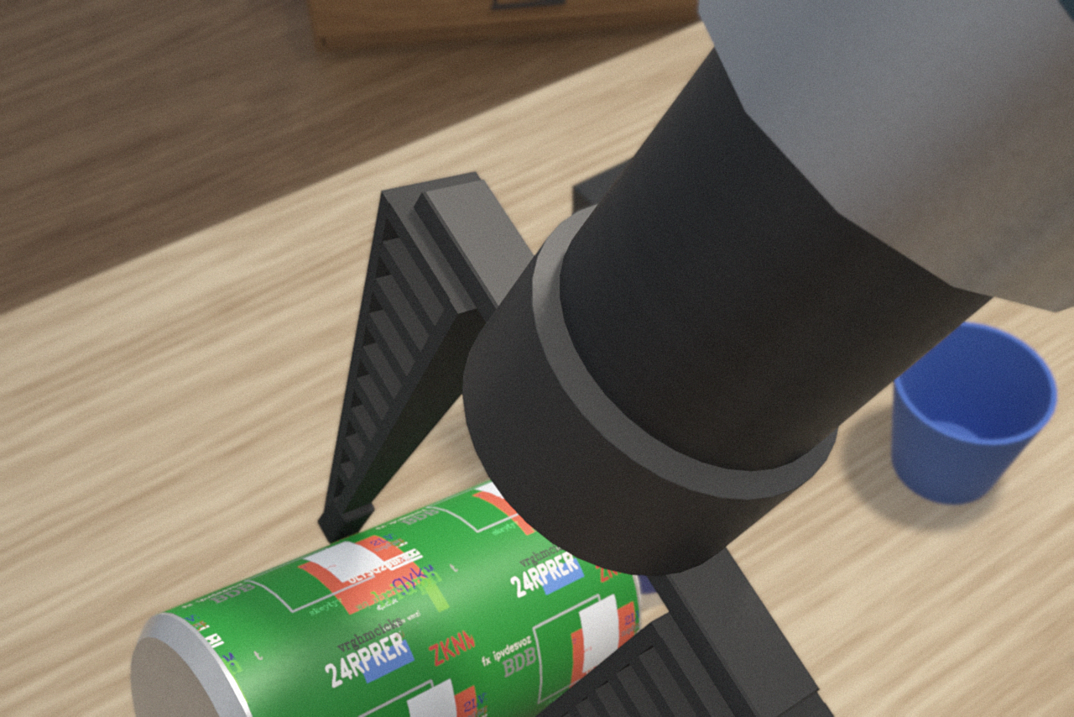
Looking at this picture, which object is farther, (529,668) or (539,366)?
(529,668)

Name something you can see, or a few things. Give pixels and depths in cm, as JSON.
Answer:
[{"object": "can", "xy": [393, 625], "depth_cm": 29.9}]

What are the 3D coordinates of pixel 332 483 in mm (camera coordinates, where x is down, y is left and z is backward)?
(32, 53, -327)

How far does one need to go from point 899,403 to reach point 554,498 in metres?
0.515

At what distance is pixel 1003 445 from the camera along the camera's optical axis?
666mm

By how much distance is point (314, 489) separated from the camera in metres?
0.745

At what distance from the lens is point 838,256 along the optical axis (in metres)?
0.167

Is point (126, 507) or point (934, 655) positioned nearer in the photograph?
point (934, 655)

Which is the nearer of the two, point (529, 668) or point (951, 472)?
point (529, 668)

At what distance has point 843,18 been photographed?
142 mm

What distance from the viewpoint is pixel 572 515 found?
21.8cm

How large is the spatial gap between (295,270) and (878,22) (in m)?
0.752

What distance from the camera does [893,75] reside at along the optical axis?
0.140 meters

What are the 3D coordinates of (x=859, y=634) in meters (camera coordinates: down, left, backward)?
(0.148, -0.173, -0.678)

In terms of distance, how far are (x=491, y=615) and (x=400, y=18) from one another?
215.9 cm

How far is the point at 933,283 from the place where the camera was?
168 mm

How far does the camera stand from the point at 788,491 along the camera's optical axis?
21.4cm

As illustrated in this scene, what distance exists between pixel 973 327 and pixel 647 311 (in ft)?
1.889
